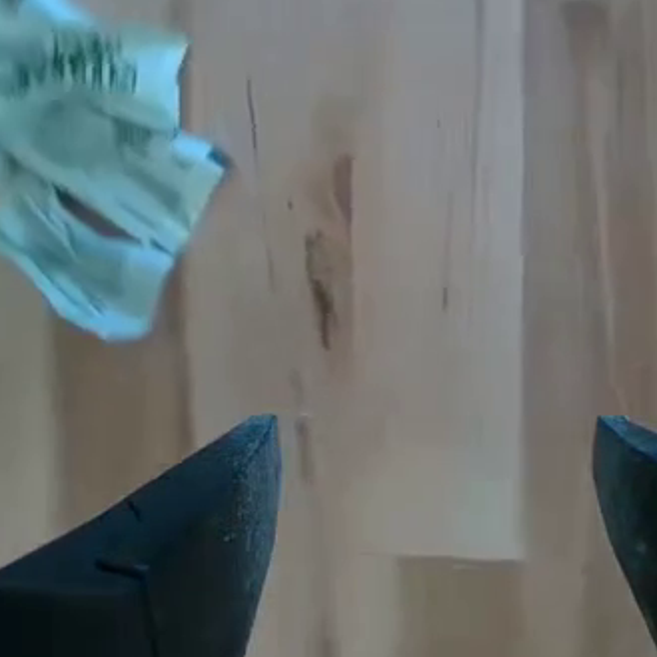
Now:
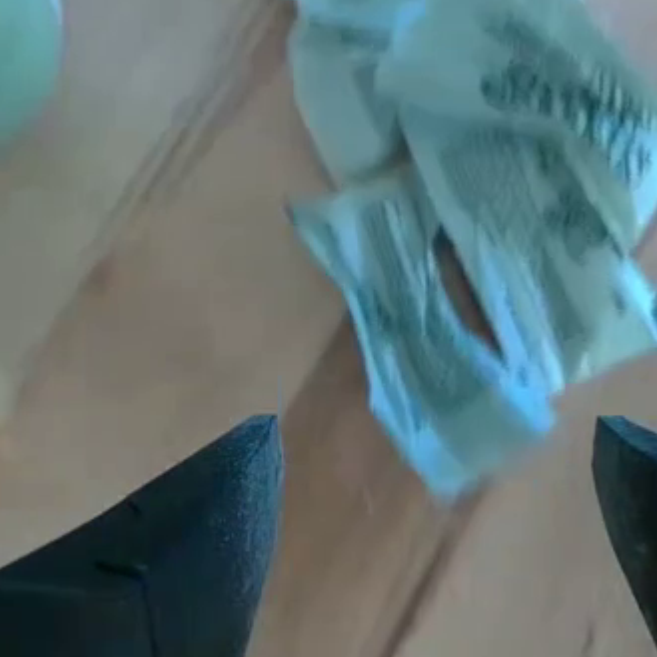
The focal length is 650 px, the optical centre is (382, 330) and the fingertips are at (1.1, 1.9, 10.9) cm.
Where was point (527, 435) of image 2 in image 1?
[169, 274]
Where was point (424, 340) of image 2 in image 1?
[75, 258]
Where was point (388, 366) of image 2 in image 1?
[65, 285]
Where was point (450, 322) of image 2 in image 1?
[89, 238]
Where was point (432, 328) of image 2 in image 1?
[76, 248]
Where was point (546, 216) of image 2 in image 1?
[116, 140]
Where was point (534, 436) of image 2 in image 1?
[174, 272]
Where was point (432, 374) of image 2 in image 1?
[95, 275]
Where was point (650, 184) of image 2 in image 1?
[144, 84]
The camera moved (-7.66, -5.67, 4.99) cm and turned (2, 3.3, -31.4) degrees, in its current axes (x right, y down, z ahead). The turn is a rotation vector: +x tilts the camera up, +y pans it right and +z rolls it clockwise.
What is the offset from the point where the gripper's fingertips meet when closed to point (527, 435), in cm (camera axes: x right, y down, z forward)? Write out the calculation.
Same point in image 1: (169, 274)
Lens distortion: small
Corrected for the turn = (169, 274) rotated by (-2, -3.3, 31.4) degrees = (185, 181)
Shift in x = 185 - 527 = -342 px
Pixels from centre = 185 - 382 = -197 px
Depth = (focal length * move right - pixels from centre * move ahead) / shift = (650 * (-7.66) - (-197) * 4.99) / (-342) = (-4979 - (-983.03)) / (-342) = -3995.97 / (-342) = 11.7 cm
Right of the camera = (x - centre x) * depth / focal length = (527 - 382) * 11.7 / 650 = 2.6 cm
Down from the camera = (y - centre y) * depth / focal length = (435 - 330) * 11.7 / 650 = 1.9 cm
Offset = (right, down, depth) - fingertips = (2.6, 1.9, 11.7) - (1.1, 1.9, 10.9) = (1.5, 0.0, 0.8) cm
If I closed now, would that point be between the fingertips? maybe
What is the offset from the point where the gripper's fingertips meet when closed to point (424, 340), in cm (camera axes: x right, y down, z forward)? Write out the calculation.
Same point in image 1: (75, 258)
Lens distortion: small
Corrected for the turn = (75, 258) rotated by (-2, -3.3, 31.4) degrees = (111, 116)
Shift in x = 111 - 424 = -313 px
Pixels from centre = 111 - 382 = -271 px
Depth = (focal length * move right - pixels from centre * move ahead) / shift = (650 * (-7.66) - (-271) * 4.99) / (-313) = (-4979 - (-1352.29)) / (-313) = -3626.71 / (-313) = 11.6 cm
Right of the camera = (x - centre x) * depth / focal length = (424 - 382) * 11.6 / 650 = 0.7 cm
Down from the camera = (y - centre y) * depth / focal length = (340 - 330) * 11.6 / 650 = 0.2 cm
Offset = (right, down, depth) - fingertips = (0.7, 0.2, 11.6) - (1.1, 1.9, 10.9) = (-0.4, -1.7, 0.7) cm
If I closed now, would that point be between the fingertips? maybe
